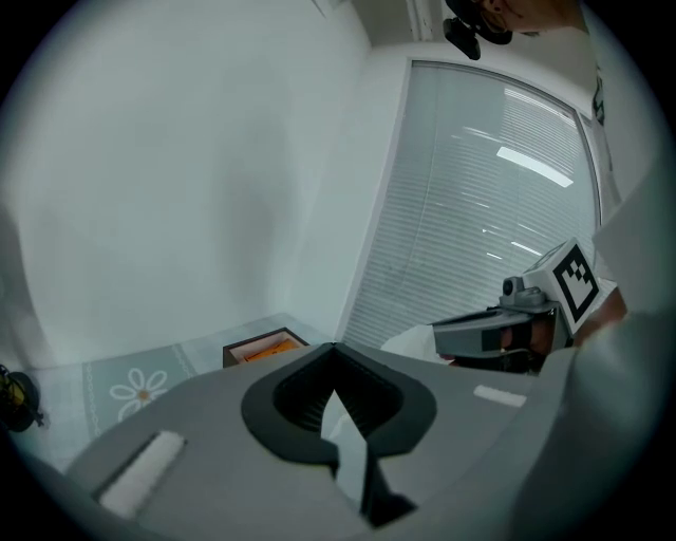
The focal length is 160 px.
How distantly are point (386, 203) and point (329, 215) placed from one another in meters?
0.25

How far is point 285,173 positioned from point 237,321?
0.55 m

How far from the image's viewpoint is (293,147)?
0.48m

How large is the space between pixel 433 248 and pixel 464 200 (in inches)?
9.41

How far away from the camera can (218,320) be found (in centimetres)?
41.9

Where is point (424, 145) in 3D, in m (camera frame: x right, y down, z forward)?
(0.382, -0.555, 0.551)

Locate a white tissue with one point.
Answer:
[407, 340]

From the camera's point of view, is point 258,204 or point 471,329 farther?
point 258,204

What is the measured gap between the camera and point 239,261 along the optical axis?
1.475 ft

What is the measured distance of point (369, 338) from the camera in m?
0.62

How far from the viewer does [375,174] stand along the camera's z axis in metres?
0.62

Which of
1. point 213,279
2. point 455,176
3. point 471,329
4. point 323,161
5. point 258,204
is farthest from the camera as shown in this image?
point 323,161

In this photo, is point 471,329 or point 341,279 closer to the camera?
point 471,329

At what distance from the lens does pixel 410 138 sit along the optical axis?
0.57 metres

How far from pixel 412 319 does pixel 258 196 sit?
68.8cm

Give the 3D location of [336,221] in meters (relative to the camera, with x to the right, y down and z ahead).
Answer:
(-0.007, -0.208, 0.666)

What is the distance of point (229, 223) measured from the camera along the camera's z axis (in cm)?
38.5

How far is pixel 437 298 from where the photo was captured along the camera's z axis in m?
0.53
